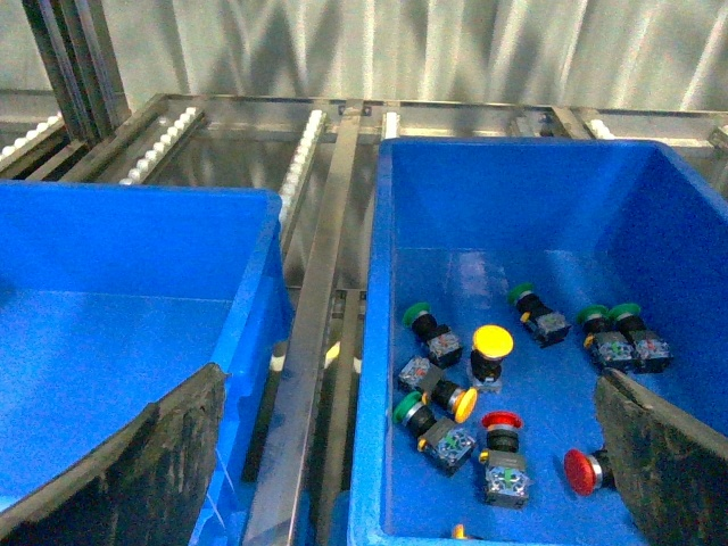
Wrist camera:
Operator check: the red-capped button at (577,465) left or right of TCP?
right

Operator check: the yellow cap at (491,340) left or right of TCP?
right

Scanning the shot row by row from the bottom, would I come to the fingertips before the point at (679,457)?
no

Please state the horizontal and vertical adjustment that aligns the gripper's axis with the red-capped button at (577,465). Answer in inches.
right: 6.9 in, down: 10.5 in

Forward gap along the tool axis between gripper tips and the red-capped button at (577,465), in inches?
about 7.1 in

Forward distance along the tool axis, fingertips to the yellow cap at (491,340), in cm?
about 30.1 cm

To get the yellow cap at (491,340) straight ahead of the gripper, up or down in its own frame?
down

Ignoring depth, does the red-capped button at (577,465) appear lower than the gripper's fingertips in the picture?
yes

